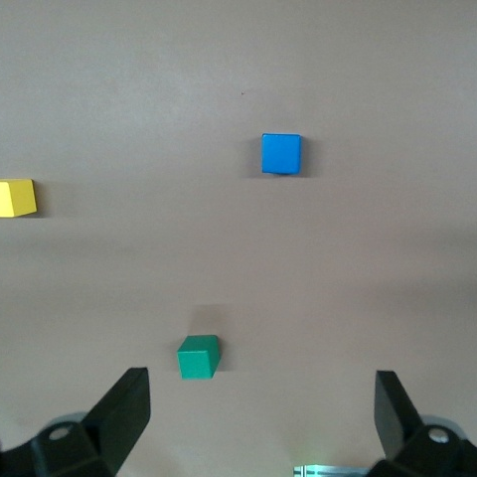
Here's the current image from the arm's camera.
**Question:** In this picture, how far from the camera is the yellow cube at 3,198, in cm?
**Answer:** 53.1 cm

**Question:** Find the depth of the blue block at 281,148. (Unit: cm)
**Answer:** 49.6 cm

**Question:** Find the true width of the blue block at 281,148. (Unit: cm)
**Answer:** 5.0 cm

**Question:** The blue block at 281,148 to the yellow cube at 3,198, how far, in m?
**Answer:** 0.395 m

